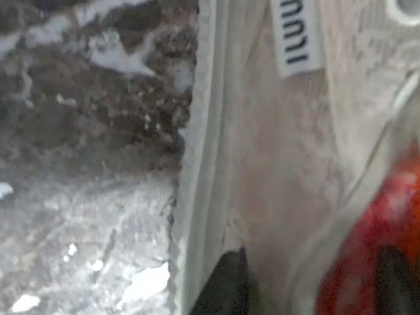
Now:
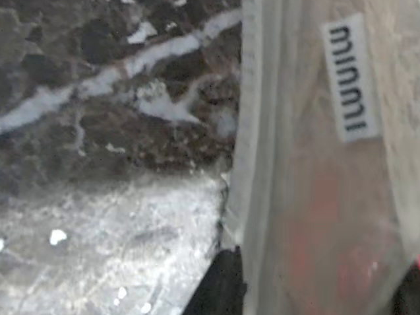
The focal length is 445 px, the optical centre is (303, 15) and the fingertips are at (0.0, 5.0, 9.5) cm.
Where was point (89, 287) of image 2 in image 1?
[37, 242]
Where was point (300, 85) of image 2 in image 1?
[249, 24]
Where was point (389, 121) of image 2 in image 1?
[332, 54]
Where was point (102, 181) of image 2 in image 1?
[51, 134]
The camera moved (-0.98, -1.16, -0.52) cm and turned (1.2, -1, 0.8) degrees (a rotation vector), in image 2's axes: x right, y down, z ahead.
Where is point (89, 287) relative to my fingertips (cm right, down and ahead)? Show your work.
Match in image 1: (37, 242)
Lens distortion: small
Without the rotation = (37, 242) rotated by (-1.2, 1, -0.8) degrees = (48, 255)
Disparity in x = 48 − 89 = -41 px
Pixels from centre = 48 − 303 = -255 px
Depth = (focal length × move right − pixels from centre × move ahead) / disparity = (445 × (-0.98) − (-255) × (-0.52)) / (-41) = (-436.1 − 132.6) / (-41) = -568.7 / (-41) = 13.9 cm
Right of the camera ≈ -6.7 cm
Down from the camera ≈ 8.0 cm
From the fingertips = (right, down, depth) − fingertips = (-6.7, 8.0, 13.9) − (0.0, 5.0, 9.5) = (-6.7, 3.0, 4.4) cm
Is that point where the fingertips would close? no
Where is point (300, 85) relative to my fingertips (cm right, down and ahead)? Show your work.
Match in image 1: (249, 24)
Lens distortion: small
Without the rotation = (249, 24) rotated by (-1.2, 1, -0.8) degrees = (257, 34)
Disparity in y = 34 − 85 = -51 px
Pixels from centre = 34 − 15 = 19 px
Depth = (focal length × move down − pixels from centre × move ahead) / disparity = (445 × (-1.16) − 19 × (-0.52)) / (-51) = (-516.2 − (-9.88)) / (-51) = -506.32 / (-51) = 9.9 cm
Right of the camera = (x − centre x) × depth / focal length = (300 − 303) × 9.9 / 445 = -0.1 cm
Down from the camera = (y − centre y) × depth / focal length = (85 − 15) × 9.9 / 445 = 1.6 cm
From the fingertips = (right, down, depth) − fingertips = (-0.1, 1.6, 9.9) − (0.0, 5.0, 9.5) = (-0.1, -3.4, 0.4) cm
Is that point where the fingertips would close? no
